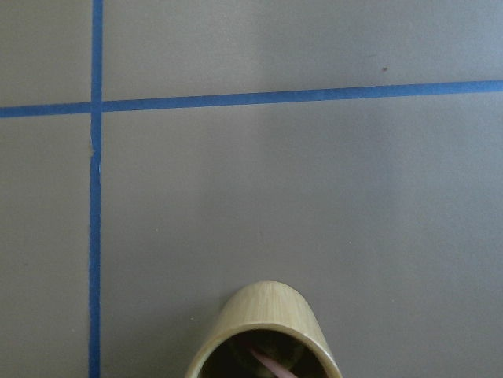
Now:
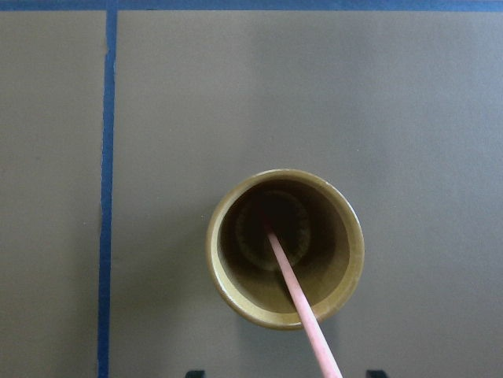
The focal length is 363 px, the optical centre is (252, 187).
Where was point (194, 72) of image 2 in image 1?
[179, 170]
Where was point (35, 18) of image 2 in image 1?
[22, 124]
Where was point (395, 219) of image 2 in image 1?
[393, 314]
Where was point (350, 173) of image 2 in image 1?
[342, 267]
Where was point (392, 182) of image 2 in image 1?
[387, 275]
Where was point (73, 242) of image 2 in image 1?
[61, 350]
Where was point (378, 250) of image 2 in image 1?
[377, 349]
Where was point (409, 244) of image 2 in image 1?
[410, 341]
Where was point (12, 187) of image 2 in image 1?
[0, 294]
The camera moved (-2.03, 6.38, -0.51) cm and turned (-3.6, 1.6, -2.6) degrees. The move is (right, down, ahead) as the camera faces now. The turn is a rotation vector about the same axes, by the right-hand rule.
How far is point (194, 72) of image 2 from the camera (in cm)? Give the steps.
Same point in image 1: (179, 170)
Lens distortion: small
Without the rotation = (179, 170) rotated by (3.6, -1.6, 2.6) degrees = (169, 143)
Shift in y = 143 − 72 = 71 px
Pixels from centre = 143 − 187 = -44 px
Depth = (focal length × move down − pixels from centre × move ahead) ÷ shift = (363 × 6.38 − (-44) × (-0.51)) ÷ 71 = (2315.94 − 22.44) ÷ 71 = 2293.5 ÷ 71 = 32.3 cm
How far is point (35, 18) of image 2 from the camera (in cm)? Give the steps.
Same point in image 1: (22, 124)
Lens distortion: small
Without the rotation = (22, 124) rotated by (3.6, -1.6, 2.6) degrees = (8, 88)
Shift in y = 88 − 18 = 70 px
Pixels from centre = 88 − 187 = -99 px
Depth = (focal length × move down − pixels from centre × move ahead) ÷ shift = (363 × 6.38 − (-99) × (-0.51)) ÷ 70 = (2315.94 − 50.49) ÷ 70 = 2265.45 ÷ 70 = 32.4 cm
